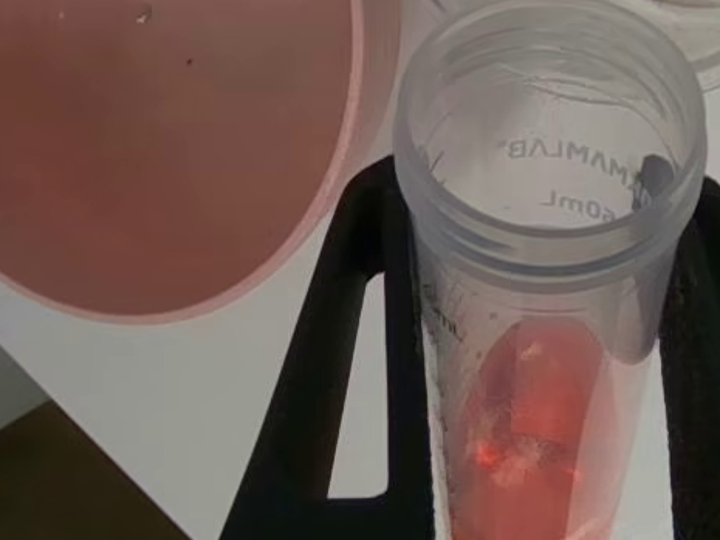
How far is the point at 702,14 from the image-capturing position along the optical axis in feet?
0.790

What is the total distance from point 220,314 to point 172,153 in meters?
0.067

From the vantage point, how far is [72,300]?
0.261 metres

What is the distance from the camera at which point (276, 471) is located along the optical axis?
0.275ft

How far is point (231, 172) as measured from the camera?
0.293 metres

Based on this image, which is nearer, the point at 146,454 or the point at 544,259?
the point at 544,259

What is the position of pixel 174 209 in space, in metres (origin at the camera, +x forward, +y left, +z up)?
(0.288, 0.052, 0.017)

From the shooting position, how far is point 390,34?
0.231 metres

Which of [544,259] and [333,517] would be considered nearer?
[333,517]

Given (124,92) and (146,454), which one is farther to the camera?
(146,454)

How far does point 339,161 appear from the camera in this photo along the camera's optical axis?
21.2cm

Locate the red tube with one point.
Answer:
[541, 435]

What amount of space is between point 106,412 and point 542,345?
29.7cm

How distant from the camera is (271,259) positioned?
8.91 inches

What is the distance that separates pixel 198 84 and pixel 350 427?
0.120 metres

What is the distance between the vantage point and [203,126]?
11.80 inches

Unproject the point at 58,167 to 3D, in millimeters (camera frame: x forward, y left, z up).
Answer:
(290, 84, 29)

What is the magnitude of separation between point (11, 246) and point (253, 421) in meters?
0.113
